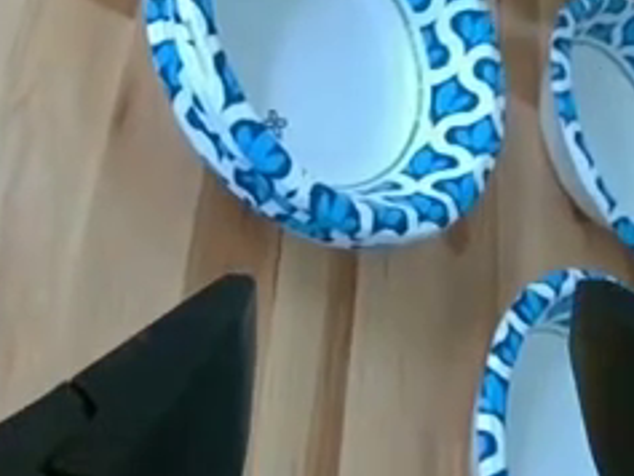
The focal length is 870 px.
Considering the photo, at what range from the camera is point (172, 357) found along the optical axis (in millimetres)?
83

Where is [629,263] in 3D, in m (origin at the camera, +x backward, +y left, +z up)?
(-0.560, -0.204, -0.016)

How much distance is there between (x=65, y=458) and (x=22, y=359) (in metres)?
0.252

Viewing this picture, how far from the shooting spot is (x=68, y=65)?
0.336 metres

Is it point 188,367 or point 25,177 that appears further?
point 25,177

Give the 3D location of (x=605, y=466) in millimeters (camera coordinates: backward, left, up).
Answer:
(-95, -32, -25)

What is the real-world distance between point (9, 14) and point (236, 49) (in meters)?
0.098

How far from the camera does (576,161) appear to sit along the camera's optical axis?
0.471 meters

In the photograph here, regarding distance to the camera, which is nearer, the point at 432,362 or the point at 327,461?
the point at 327,461

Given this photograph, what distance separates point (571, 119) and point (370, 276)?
15.9 cm

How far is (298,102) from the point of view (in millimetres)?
398

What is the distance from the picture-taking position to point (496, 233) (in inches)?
18.84

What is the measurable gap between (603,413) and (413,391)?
1.065ft

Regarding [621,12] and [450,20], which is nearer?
[450,20]

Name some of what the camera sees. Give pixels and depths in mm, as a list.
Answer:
- lone bowl (322, 44): 414 mm

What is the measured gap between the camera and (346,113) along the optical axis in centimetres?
41.5

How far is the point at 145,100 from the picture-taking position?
35.5 cm

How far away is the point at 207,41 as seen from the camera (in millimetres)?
307
